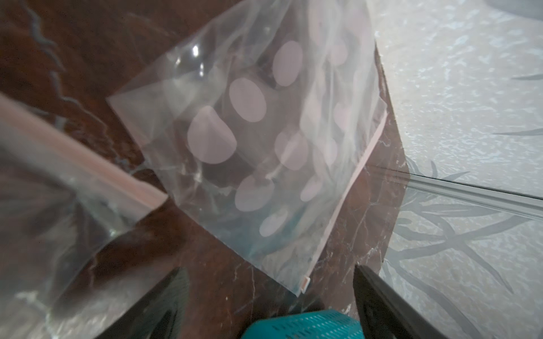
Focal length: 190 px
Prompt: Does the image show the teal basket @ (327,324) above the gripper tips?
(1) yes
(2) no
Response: 2

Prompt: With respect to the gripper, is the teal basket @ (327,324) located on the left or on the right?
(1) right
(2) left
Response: 1

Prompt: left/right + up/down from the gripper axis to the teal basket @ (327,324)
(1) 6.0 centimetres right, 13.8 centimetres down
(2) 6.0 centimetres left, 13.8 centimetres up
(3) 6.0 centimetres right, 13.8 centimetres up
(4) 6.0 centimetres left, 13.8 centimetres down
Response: 1

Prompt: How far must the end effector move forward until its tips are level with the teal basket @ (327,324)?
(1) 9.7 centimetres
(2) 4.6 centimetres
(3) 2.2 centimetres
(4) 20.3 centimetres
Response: 2

